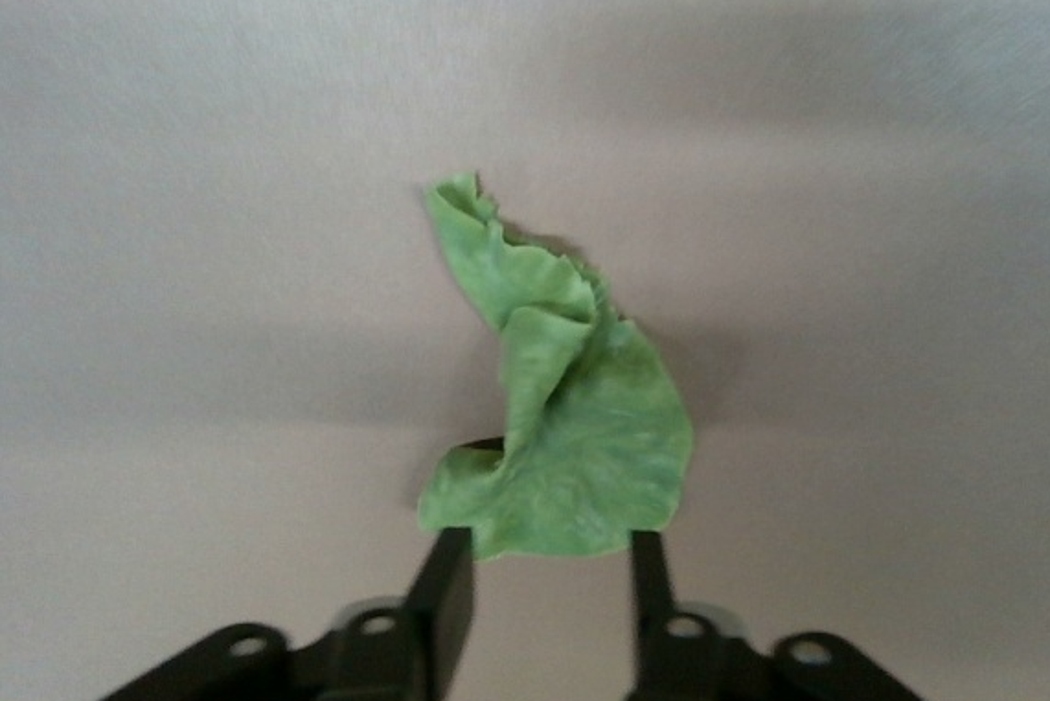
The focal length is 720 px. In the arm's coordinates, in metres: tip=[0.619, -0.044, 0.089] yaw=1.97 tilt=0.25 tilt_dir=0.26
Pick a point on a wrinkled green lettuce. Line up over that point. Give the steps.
Wrinkled green lettuce: at (585, 470)
Where the gripper would land: (571, 430)
Gap right in the picture ≈ 0.004 m
Gap up in the picture ≈ -0.018 m
Picture right, in the arm's axes = (cos(yaw), sin(yaw)) = (cos(1.97), sin(1.97)) = (-0.389, 0.921)
Picture up, in the arm's axes = (-sin(yaw), cos(yaw)) = (-0.921, -0.389)
Move = gap right · picture right + gap up · picture up = 0.004 · (-0.389, 0.921) + (-0.018) · (-0.921, -0.389) = (0.015, 0.011) m
Target = tip + move = (0.619, -0.044) + (0.015, 0.011) = (0.634, -0.033) m
Distance to move = √(0.015² + 0.011²) = 0.019 m
Lined up before the move (within 0.02 m)? 0.019 < 0.02, so yes
